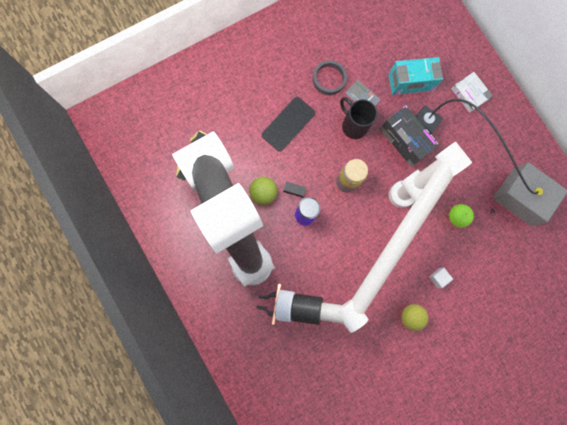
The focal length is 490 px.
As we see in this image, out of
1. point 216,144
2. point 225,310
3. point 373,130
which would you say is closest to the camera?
point 216,144

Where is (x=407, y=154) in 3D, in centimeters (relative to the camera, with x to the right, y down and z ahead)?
(32.9, -15.3, 129.3)

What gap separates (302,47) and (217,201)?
2.575 feet

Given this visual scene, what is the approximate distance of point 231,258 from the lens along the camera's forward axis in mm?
1151

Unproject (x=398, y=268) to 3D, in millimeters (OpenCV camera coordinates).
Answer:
(303, 146, 1283)

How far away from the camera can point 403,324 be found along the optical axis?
1233mm

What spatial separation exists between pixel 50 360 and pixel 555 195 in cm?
201.6

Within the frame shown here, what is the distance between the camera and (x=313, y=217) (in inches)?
45.72

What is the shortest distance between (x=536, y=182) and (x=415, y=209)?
414mm

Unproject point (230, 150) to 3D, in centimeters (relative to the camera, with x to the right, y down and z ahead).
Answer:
(-14.2, -16.7, 131.2)

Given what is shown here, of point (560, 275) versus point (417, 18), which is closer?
point (560, 275)

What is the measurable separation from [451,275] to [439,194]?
33.0cm

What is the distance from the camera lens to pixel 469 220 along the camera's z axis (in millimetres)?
1260

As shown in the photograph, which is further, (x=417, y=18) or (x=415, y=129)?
(x=417, y=18)

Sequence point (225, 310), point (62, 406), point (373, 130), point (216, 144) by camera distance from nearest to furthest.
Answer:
point (216, 144), point (225, 310), point (373, 130), point (62, 406)

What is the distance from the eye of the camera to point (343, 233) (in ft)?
4.235

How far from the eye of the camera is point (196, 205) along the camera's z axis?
4.215 ft

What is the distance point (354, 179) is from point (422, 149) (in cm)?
22.0

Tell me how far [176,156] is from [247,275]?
38.1cm

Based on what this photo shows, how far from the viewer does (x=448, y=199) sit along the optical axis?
1318 millimetres

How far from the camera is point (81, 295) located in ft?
7.049

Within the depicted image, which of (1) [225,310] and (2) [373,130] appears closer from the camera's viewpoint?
(1) [225,310]

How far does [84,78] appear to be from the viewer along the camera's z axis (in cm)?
122.7
